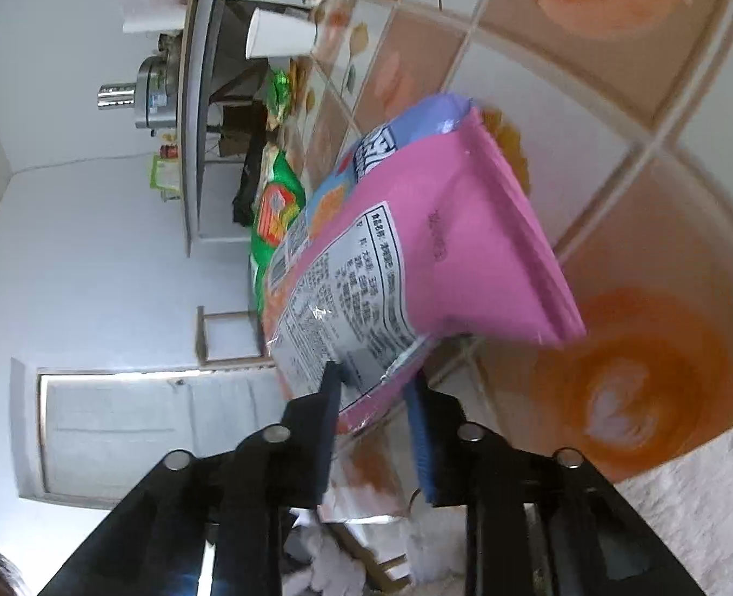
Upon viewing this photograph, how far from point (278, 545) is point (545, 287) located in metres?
0.088

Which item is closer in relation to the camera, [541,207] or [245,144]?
[541,207]

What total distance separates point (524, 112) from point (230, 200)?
1836 mm

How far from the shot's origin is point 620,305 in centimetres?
7.4

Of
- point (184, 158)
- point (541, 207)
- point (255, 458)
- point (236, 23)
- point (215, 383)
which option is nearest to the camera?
point (255, 458)

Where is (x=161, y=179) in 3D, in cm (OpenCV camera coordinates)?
(-88.9, -50.7, 117.8)

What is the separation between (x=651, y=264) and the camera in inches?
2.51

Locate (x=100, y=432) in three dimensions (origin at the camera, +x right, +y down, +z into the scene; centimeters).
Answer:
(-164.7, 84.5, 144.8)

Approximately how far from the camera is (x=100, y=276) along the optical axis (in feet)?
5.480

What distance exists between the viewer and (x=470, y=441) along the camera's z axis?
73 millimetres

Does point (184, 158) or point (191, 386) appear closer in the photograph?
point (184, 158)

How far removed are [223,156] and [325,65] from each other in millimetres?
1766

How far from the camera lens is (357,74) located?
23.1 centimetres

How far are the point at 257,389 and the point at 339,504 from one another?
185.4 cm

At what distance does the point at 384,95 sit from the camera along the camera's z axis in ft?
0.633

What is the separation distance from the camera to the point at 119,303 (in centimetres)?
168.4

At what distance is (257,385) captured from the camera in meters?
2.027
